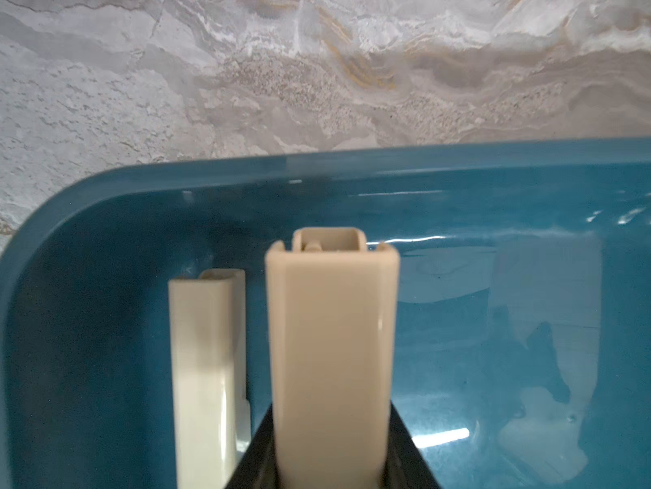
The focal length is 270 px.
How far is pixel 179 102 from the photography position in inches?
5.68

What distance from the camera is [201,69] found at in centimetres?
14.4

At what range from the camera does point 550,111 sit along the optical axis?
0.145m

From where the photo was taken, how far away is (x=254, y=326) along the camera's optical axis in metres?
0.143

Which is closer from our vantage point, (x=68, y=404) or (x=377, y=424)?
(x=377, y=424)

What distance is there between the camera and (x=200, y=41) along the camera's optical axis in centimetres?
14.3

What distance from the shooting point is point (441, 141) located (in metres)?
0.146

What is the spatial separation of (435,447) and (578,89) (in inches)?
7.80

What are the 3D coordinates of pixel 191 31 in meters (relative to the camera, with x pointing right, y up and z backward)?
(-0.068, 0.102, -0.144)

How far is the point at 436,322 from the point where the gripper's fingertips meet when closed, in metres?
0.075

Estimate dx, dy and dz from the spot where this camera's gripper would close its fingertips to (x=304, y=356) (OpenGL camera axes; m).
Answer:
(-0.007, 0.029, 0.033)

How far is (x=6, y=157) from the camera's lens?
146mm

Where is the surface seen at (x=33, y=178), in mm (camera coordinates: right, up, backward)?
(-151, 32, -146)

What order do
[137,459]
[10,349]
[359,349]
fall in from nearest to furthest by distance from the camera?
[359,349]
[10,349]
[137,459]

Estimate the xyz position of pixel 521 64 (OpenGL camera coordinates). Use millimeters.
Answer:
(104, 89, -144)

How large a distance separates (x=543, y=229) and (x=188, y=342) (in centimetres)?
17.6

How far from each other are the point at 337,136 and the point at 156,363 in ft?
0.462

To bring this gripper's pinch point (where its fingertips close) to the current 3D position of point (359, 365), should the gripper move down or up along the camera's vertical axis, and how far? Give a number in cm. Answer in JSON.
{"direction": "up", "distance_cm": 2.6}

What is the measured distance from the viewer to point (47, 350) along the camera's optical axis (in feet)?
0.305

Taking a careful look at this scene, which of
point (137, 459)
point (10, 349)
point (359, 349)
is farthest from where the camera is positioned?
point (137, 459)

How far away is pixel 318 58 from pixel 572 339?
193 millimetres

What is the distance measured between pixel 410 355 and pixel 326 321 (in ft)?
0.340

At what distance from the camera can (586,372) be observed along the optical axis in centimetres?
14.4

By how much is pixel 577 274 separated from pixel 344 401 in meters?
0.150

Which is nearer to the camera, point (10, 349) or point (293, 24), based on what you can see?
point (10, 349)

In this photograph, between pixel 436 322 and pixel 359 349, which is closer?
pixel 359 349

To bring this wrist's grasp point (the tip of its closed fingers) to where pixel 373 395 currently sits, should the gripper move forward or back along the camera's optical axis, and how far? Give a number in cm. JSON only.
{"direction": "back", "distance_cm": 3.2}
